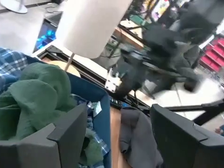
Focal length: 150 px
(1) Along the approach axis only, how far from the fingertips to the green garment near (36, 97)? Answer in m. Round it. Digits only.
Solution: 0.15
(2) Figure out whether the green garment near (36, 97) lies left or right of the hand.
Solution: left
